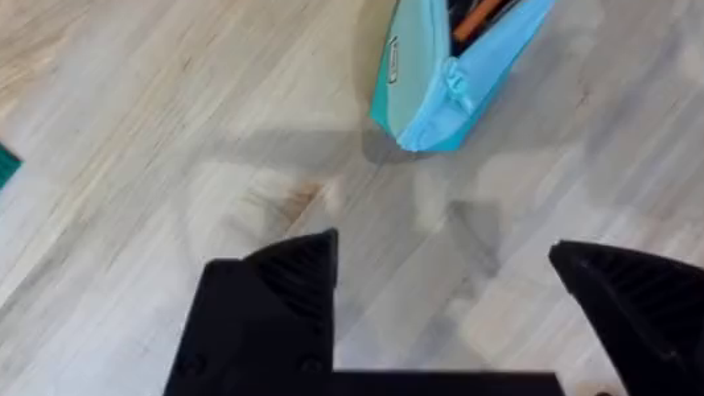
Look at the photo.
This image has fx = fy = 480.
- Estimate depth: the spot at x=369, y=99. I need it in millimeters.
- 393 millimeters.
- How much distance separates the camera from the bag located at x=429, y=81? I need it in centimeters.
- 30.6 centimeters.
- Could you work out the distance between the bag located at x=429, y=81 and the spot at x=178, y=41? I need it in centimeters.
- 20.9 centimeters.
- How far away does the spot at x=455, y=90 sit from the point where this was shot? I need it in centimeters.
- 30.8 centimeters.
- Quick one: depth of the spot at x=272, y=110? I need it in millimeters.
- 388 millimeters.
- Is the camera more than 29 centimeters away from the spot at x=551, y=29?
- Yes.
